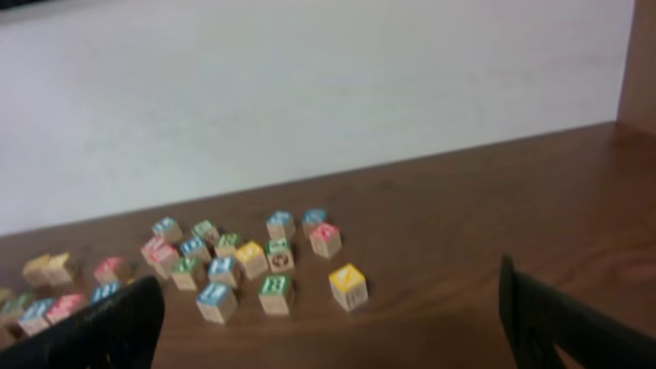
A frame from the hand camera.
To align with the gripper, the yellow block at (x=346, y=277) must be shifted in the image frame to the left.
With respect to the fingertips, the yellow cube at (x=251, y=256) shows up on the left side of the frame.
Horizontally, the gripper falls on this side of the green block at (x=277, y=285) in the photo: right
